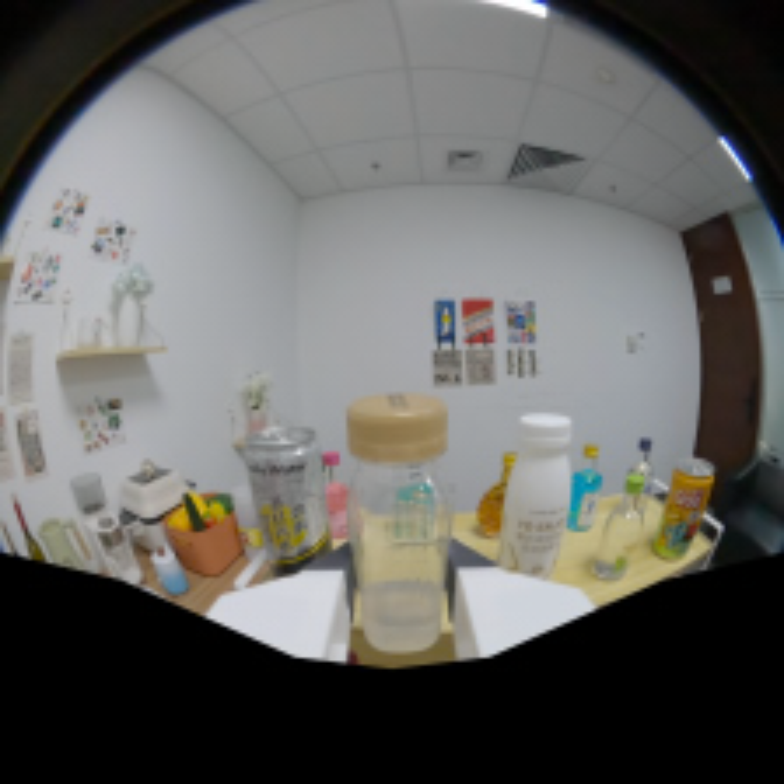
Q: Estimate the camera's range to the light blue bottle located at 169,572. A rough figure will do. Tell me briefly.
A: Roughly 467 millimetres from the viewpoint.
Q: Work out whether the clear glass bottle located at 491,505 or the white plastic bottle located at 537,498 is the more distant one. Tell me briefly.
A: My answer is the clear glass bottle.
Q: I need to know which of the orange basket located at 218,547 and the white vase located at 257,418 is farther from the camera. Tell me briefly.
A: The white vase is deeper.
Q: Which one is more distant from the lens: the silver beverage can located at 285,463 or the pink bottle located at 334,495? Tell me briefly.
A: The pink bottle, it's more distant.
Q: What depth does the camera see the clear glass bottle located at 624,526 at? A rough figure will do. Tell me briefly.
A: About 172 millimetres from the camera.
